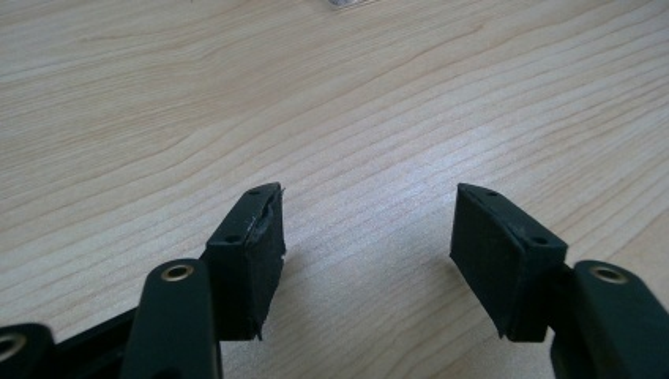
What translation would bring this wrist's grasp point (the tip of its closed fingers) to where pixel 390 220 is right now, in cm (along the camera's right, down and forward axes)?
(1.0, 0.3, 0.6)

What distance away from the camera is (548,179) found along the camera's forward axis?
0.127 m

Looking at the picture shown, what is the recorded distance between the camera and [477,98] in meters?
0.150

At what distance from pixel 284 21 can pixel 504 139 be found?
129mm

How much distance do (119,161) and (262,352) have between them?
0.096 m

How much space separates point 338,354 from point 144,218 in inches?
3.23

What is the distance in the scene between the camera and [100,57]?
174mm

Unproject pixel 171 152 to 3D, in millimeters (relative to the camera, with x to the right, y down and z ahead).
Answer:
(-66, -15, 138)

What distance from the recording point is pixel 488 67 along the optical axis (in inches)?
6.36

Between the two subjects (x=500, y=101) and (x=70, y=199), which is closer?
(x=70, y=199)

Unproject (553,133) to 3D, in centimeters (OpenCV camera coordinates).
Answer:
(8.9, -2.3, 13.9)

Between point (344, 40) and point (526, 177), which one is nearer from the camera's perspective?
point (526, 177)

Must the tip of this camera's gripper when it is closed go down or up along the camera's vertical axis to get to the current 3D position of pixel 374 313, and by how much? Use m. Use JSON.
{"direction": "down", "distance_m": 0.030}

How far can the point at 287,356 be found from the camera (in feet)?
0.317

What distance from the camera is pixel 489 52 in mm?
167

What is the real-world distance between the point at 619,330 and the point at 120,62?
211 mm

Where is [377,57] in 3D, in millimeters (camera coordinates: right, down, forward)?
(21, -65, 167)

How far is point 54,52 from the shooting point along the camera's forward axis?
0.579 ft

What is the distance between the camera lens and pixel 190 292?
0.198 feet

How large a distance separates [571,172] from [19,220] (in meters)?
0.204

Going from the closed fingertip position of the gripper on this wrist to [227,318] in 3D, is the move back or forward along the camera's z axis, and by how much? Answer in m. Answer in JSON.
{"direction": "back", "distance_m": 0.042}

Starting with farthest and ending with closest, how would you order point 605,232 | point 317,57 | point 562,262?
point 317,57 > point 605,232 > point 562,262

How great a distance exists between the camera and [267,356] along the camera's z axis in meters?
0.097

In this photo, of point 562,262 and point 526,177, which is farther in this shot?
point 526,177

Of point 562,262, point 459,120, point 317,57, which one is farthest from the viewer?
point 317,57

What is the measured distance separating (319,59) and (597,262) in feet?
0.462

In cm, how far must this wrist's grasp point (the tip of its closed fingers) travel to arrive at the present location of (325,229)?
1.5
